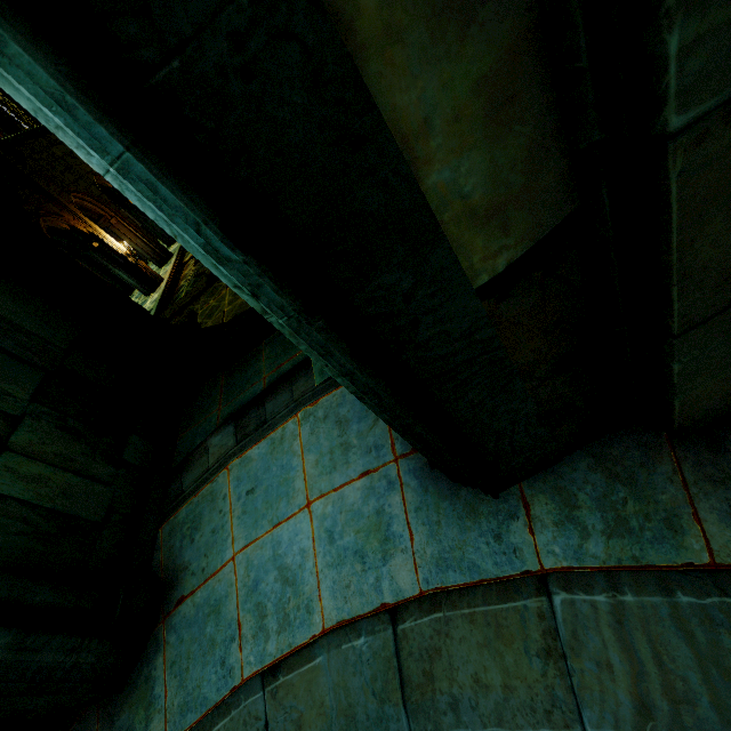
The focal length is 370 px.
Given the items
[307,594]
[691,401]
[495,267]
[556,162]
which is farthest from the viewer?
[307,594]

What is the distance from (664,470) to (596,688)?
1.08m

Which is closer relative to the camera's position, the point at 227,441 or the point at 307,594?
the point at 307,594

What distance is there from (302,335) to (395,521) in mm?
1788

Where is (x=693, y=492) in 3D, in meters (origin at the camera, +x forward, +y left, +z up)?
(1.80, -1.62, -0.63)

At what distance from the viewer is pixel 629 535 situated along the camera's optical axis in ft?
6.07

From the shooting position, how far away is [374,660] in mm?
2176

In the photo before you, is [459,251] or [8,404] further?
[8,404]

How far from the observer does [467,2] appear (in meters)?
0.78

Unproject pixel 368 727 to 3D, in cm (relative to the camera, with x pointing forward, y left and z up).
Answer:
(201, -2, -199)

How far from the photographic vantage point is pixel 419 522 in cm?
249

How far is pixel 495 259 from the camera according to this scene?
1204mm

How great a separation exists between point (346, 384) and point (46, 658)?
3.29 m

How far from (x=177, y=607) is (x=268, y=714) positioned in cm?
146

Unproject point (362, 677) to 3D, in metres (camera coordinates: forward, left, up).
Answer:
(2.16, 0.02, -1.84)

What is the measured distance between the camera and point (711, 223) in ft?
3.51

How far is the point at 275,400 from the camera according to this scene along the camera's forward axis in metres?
4.28

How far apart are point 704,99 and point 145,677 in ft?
15.4

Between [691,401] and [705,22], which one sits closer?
[705,22]

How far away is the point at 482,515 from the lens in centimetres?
229

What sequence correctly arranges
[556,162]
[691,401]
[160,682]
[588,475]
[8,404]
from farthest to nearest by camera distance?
[8,404], [160,682], [588,475], [691,401], [556,162]

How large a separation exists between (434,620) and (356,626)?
1.78 ft

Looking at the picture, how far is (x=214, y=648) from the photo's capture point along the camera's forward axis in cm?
285
